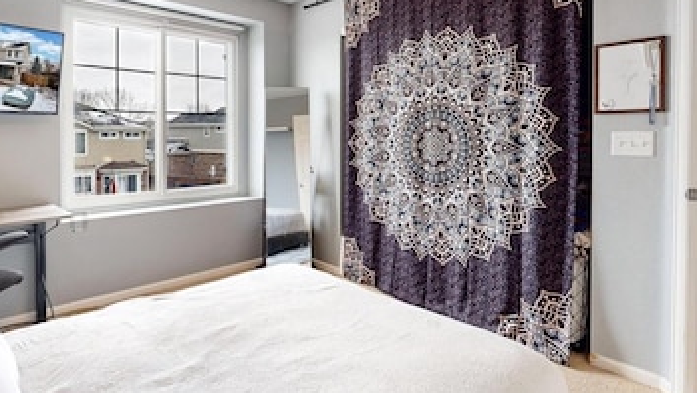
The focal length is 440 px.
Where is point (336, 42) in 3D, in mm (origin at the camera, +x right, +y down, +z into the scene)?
(-124, -1350, 3703)

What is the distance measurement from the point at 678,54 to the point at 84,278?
12.1 feet

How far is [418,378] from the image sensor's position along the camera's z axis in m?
1.27

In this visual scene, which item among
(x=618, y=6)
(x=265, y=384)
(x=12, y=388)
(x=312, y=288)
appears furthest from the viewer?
(x=618, y=6)

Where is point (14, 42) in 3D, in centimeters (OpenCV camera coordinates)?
(-203, -93, 237)

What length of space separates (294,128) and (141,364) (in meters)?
2.97

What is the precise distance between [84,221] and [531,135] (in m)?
2.95

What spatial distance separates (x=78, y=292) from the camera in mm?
2997

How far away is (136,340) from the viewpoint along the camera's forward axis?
55.2 inches

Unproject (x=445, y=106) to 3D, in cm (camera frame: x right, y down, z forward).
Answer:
(62, -62, 297)

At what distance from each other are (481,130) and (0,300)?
3.19m

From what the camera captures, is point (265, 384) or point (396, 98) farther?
point (396, 98)

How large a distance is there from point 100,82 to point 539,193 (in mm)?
3156

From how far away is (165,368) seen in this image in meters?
1.28

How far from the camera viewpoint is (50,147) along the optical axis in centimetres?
276

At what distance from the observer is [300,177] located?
4.07m

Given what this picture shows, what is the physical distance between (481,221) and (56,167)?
2.83 metres

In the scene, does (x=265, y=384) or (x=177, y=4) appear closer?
(x=265, y=384)

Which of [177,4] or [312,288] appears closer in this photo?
[312,288]

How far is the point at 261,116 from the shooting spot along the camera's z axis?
13.2ft

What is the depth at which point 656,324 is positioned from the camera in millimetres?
2489

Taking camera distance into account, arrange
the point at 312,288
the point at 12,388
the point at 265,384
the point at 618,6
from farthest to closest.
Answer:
the point at 618,6, the point at 312,288, the point at 265,384, the point at 12,388

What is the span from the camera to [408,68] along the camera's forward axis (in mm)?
3144
